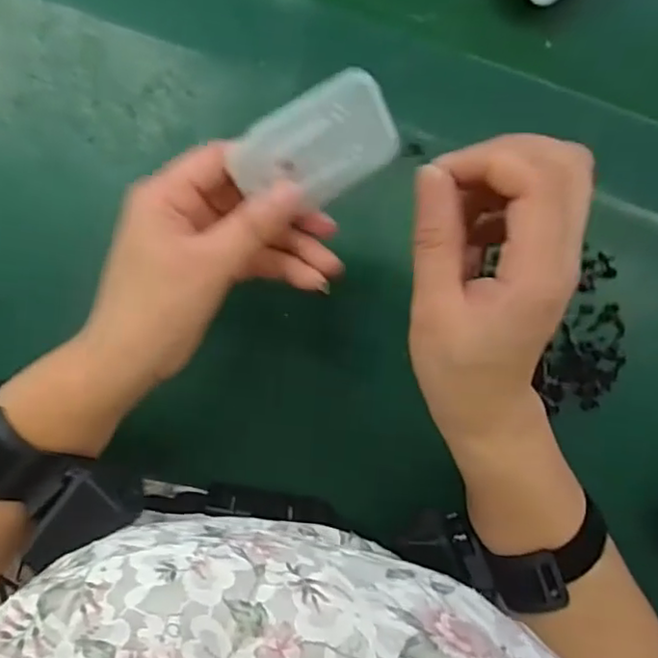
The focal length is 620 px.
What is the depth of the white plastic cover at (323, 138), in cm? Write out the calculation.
Edge pixels: (240, 191), (387, 104)
Actual size: about 7.5 cm
Size in pixels = sqrt((387 - 240)^2 + (191 - 104)^2) = 171 px
Depth = focal length * actual size / size in pixels = 620 * 7.5 / 171 = 27.2 cm
